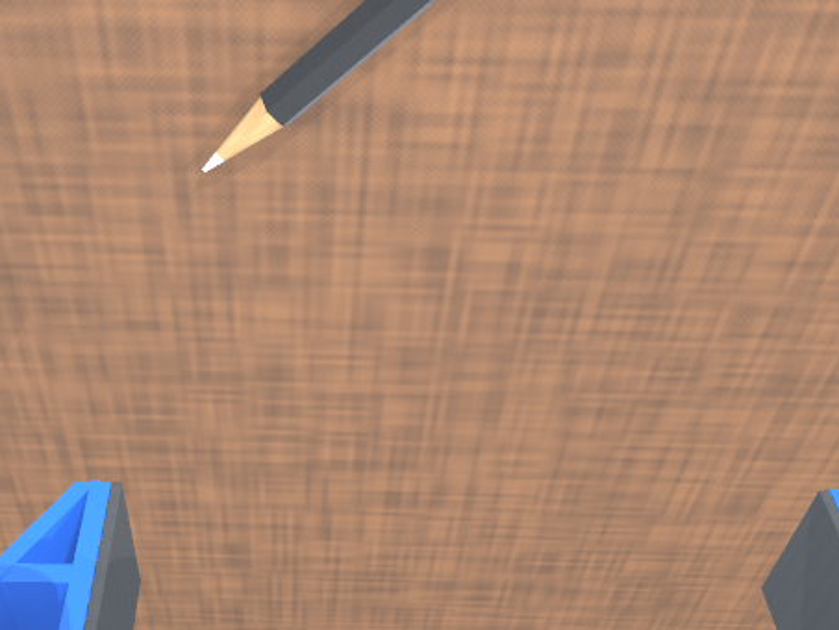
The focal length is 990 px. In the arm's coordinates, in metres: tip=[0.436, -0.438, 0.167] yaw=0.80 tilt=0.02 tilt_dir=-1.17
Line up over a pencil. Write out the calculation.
Pencil: at (319, 71)
Where the gripper would land: (401, 17)
Gap right in the image ≈ -0.016 m
Gap up in the image ≈ -0.011 m
Image right, in the arm's axes = (cos(yaw), sin(yaw)) = (cos(0.80), sin(0.80)) = (0.697, 0.717)
Image up, in the arm's axes = (-sin(yaw), cos(yaw)) = (-0.717, 0.697)
Move = gap right * image right + gap up * image up = -0.016 * (0.697, 0.717) + (-0.011) * (-0.717, 0.697) = (-0.003, -0.019) m
New position = tip + move = (0.436, -0.438) + (-0.003, -0.019) = (0.433, -0.457) m
Length of the move = sqrt((-0.003)^2 + (-0.019)^2) = 0.019 m
Lined up already (within 0.02 m)? 0.019 < 0.02, so yes
